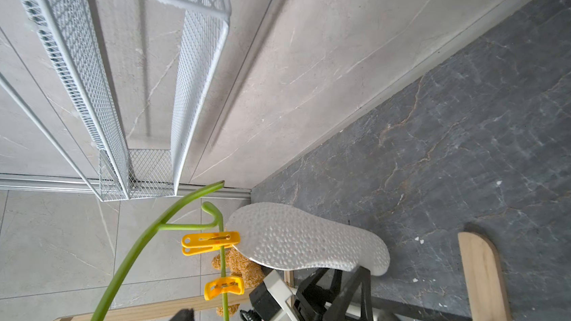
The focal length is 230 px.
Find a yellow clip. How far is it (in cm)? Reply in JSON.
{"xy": [204, 242], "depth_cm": 17.6}
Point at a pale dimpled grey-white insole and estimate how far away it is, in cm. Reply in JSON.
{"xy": [290, 239], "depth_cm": 22.9}
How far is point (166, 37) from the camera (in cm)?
27.2
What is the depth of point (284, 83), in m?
0.355
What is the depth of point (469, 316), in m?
0.260
